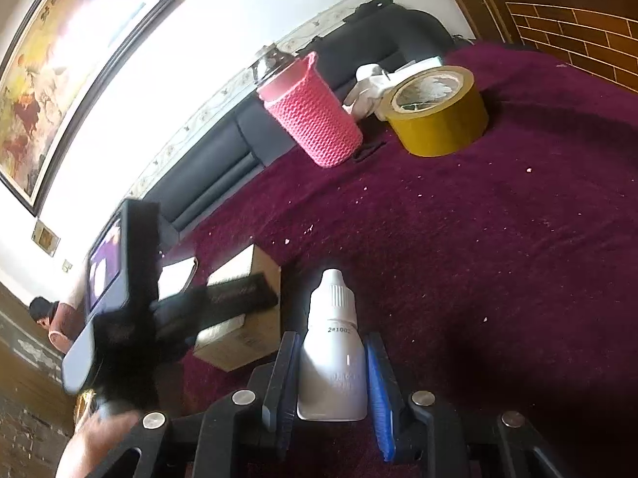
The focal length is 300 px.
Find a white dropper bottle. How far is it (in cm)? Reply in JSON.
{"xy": [331, 378], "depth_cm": 10.0}
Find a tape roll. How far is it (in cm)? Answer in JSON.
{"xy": [437, 112], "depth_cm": 23.6}
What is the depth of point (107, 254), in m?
0.147
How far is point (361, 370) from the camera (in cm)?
10.5
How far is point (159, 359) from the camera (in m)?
0.137
